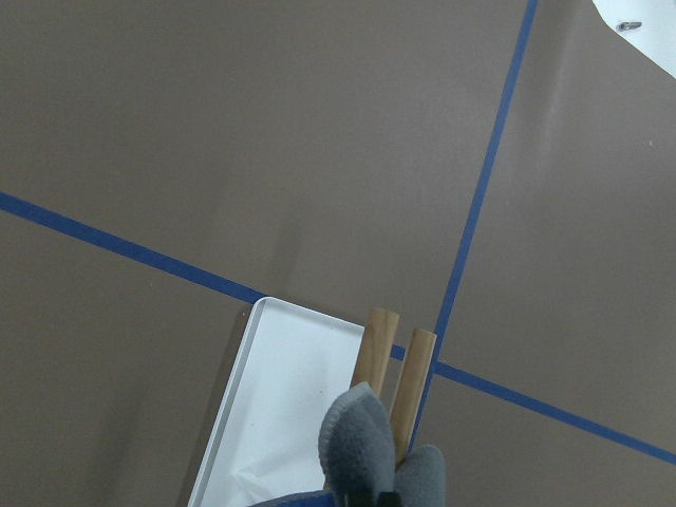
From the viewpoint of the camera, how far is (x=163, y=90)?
334mm

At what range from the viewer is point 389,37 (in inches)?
16.07

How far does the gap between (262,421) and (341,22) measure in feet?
1.02

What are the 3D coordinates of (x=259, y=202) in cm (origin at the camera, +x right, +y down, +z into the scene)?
(-5.7, -3.9, 35.4)

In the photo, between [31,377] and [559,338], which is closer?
[31,377]

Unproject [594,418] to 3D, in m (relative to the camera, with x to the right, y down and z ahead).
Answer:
(0.242, 0.154, 0.464)

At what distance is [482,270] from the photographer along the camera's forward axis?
16.77 inches

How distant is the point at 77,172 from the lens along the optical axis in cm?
31.0

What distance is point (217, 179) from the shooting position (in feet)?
1.13

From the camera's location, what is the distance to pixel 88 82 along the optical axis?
12.46 inches

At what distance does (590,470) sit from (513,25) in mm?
424

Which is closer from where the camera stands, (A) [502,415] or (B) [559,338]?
(A) [502,415]

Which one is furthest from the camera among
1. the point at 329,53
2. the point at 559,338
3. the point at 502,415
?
the point at 559,338

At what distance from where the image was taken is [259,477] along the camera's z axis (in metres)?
0.34

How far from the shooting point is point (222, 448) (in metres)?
0.33

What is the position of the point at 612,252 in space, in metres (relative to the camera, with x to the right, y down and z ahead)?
(0.274, -0.003, 0.492)

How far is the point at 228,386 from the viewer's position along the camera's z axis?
33.3 cm

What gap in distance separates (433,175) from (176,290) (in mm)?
226

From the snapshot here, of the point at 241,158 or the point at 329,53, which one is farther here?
the point at 329,53

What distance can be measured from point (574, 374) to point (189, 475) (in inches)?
13.68

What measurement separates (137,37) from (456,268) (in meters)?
0.30

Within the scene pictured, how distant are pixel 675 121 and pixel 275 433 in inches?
21.41

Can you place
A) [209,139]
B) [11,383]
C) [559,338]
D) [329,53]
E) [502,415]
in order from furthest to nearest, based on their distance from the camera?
[559,338] → [502,415] → [329,53] → [209,139] → [11,383]
